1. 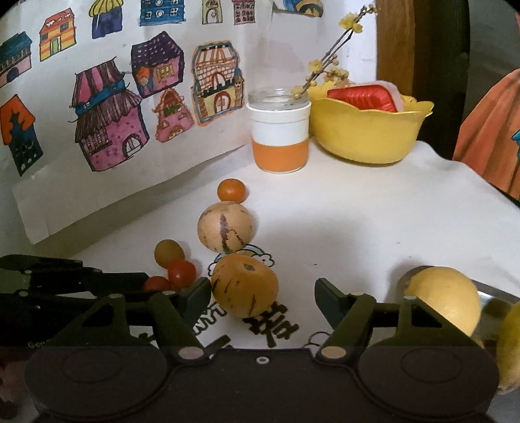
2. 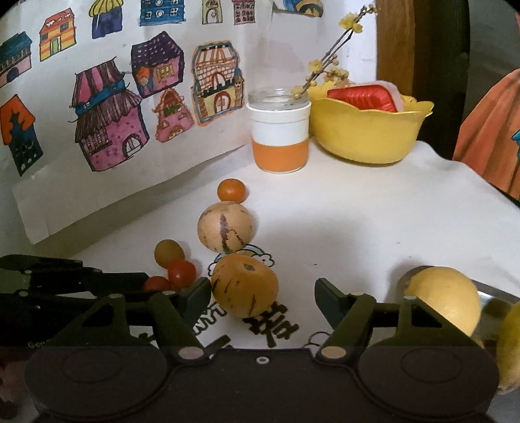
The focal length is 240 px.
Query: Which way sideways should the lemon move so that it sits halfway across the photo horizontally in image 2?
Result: Left
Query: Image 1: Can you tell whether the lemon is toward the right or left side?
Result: Right
